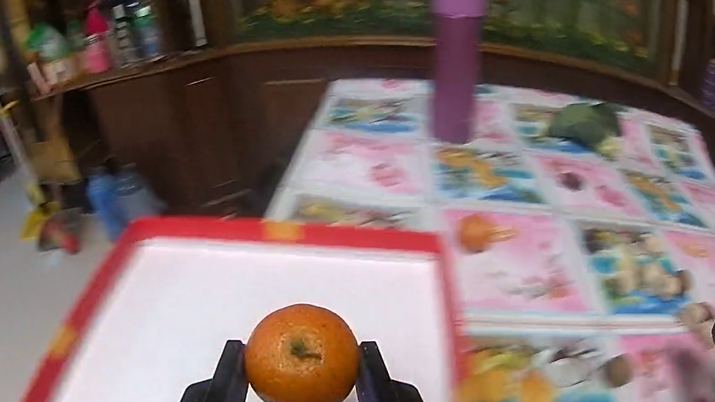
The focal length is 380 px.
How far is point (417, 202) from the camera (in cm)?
36.7
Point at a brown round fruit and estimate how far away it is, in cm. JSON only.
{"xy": [616, 370], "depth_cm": 19.4}
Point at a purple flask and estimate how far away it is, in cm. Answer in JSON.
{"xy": [455, 57], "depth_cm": 38.5}
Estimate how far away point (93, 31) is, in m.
1.368
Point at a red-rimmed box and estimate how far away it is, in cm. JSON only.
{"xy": [243, 279], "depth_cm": 28.7}
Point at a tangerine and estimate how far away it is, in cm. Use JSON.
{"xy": [301, 359], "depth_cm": 10.5}
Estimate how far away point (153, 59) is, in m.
1.332
